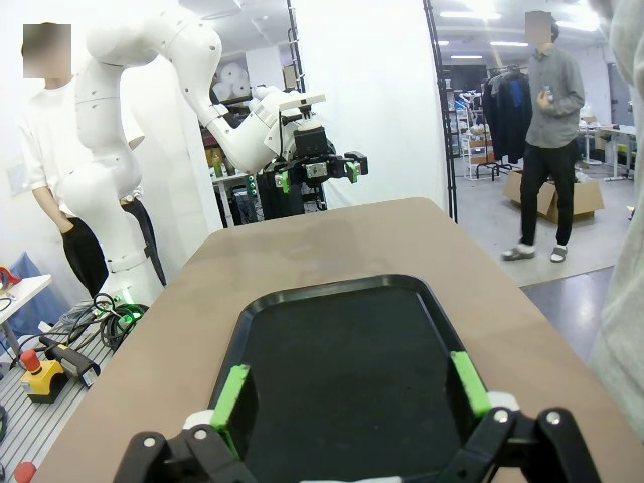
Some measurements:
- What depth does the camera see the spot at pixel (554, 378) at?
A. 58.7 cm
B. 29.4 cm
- B.
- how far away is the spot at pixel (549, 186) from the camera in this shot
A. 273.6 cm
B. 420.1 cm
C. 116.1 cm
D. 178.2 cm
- A.
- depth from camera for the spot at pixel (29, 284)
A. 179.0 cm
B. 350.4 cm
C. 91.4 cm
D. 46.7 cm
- C.
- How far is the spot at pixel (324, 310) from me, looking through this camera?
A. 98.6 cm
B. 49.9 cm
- B.
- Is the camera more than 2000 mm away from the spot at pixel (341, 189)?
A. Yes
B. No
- A.
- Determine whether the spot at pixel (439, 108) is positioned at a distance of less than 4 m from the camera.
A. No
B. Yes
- B.
